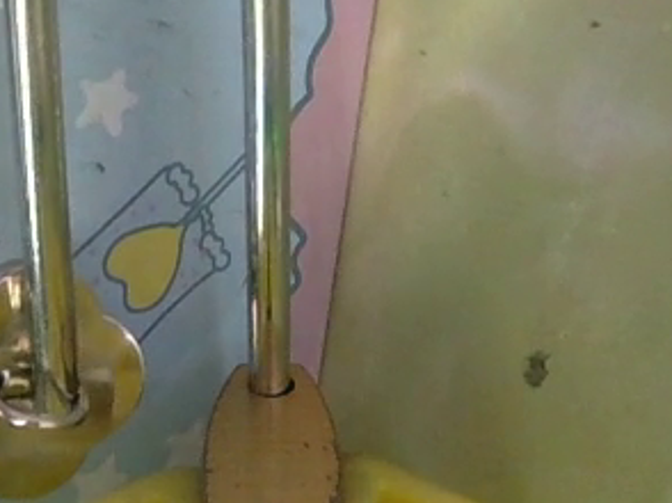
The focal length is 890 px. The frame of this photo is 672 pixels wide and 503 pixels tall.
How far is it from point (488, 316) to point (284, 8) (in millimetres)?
41

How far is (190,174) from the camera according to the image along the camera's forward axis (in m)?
0.092

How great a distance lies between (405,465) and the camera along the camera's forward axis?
0.351 feet

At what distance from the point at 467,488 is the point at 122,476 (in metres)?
0.038

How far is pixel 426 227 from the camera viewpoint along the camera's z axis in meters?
0.103

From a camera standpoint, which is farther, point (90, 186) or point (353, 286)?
point (353, 286)

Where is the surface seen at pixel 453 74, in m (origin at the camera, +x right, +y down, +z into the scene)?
(0.013, -0.020, 0.099)

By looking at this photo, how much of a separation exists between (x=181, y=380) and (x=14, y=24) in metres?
0.045

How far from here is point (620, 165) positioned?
8.6 cm

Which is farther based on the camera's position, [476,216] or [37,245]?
[476,216]

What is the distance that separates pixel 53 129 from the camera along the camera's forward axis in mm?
74

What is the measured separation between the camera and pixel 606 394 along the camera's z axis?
89mm

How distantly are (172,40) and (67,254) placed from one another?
0.079ft

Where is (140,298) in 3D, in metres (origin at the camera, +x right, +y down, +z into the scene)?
(-0.021, 0.005, 0.093)

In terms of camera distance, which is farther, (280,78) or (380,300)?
(380,300)

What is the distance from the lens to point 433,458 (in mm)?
104

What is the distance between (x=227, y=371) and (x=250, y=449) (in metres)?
0.020

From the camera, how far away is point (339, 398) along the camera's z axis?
0.114 m

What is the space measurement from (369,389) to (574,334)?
29 millimetres

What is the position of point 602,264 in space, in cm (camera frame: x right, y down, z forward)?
(2.5, 0.1, 8.8)

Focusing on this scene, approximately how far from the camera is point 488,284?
3.84 inches
